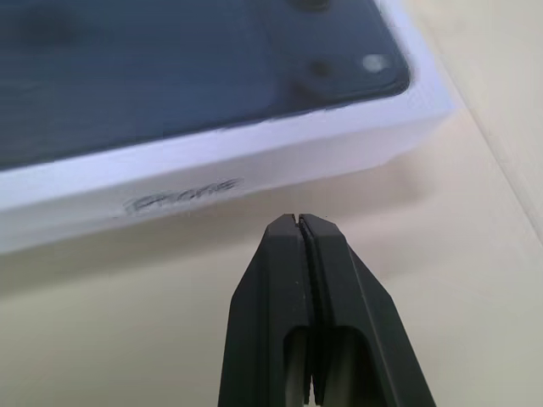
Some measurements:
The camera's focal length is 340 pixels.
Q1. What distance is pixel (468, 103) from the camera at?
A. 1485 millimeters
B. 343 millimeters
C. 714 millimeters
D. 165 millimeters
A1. D.

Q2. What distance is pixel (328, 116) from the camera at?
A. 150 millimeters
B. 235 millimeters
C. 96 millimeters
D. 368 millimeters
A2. C.

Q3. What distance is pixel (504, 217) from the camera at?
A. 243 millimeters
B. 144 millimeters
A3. B.

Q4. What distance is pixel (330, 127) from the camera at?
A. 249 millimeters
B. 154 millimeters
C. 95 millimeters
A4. C.

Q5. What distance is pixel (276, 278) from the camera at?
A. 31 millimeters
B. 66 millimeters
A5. B.

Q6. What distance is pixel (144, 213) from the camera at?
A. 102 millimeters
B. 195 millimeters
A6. A.

